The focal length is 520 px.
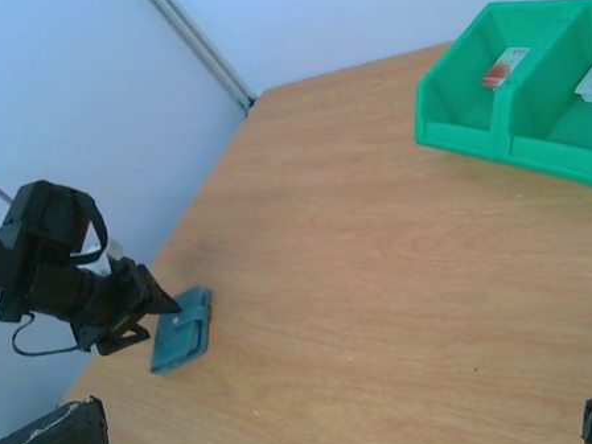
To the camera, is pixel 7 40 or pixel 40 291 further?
pixel 7 40

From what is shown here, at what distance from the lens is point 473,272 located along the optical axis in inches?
18.48

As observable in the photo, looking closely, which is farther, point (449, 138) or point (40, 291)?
point (449, 138)

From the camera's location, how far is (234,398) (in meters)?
0.551

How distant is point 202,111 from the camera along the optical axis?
1021 millimetres

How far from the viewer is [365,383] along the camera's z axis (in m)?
0.465

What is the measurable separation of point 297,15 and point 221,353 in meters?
0.551

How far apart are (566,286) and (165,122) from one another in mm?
756

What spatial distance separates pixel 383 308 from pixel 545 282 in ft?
0.508

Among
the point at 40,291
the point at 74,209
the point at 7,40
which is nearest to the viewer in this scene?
the point at 40,291

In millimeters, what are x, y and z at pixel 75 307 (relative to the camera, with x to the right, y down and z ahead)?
(-222, 87, 542)

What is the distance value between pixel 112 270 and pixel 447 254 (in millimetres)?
375

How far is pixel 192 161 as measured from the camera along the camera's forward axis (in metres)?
1.003

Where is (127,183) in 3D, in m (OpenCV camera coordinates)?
(-0.284, -0.065, 0.911)

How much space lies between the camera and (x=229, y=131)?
3.498 feet

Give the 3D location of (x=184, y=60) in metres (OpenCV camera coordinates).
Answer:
(-0.204, -0.298, 0.993)

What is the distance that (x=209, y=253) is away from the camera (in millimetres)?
766

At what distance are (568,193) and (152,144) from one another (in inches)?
27.85

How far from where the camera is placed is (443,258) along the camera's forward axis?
0.503 metres

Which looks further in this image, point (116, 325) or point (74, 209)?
point (116, 325)

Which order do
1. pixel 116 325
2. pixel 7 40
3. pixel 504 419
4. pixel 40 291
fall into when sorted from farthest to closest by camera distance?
pixel 7 40 > pixel 116 325 > pixel 40 291 > pixel 504 419

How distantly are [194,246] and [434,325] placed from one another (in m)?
0.442

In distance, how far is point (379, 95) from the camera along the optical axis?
2.509 feet
